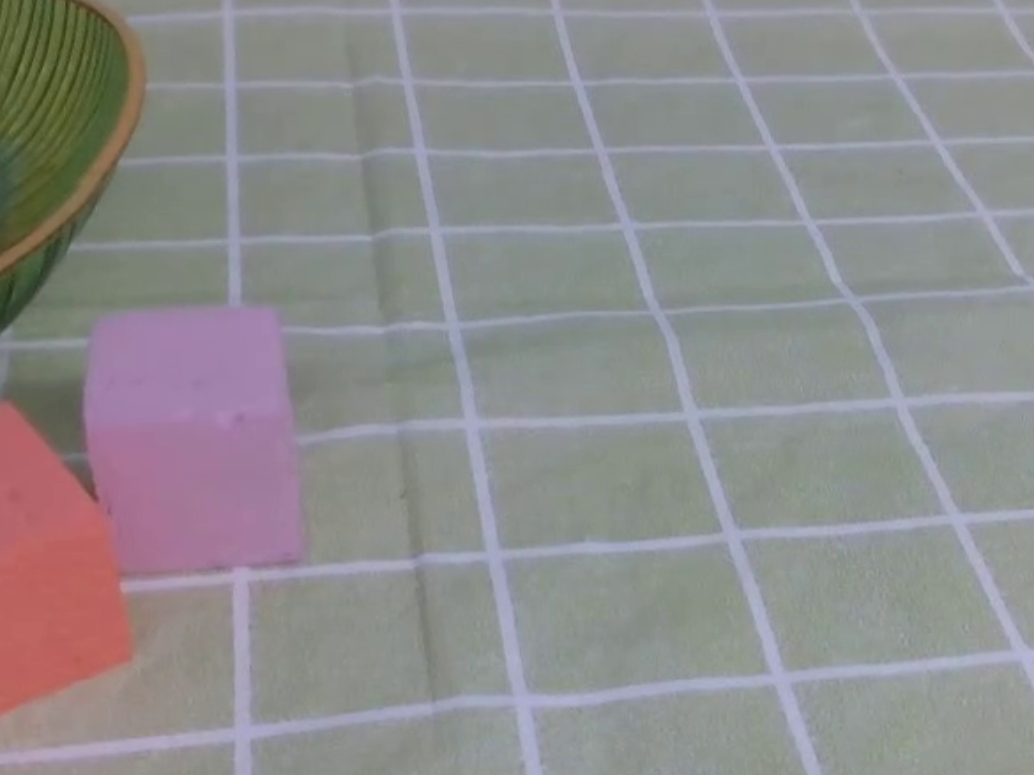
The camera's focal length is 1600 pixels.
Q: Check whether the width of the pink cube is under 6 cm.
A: yep
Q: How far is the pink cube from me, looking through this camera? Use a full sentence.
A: From the look of it, the pink cube is 28.9 cm from the camera.
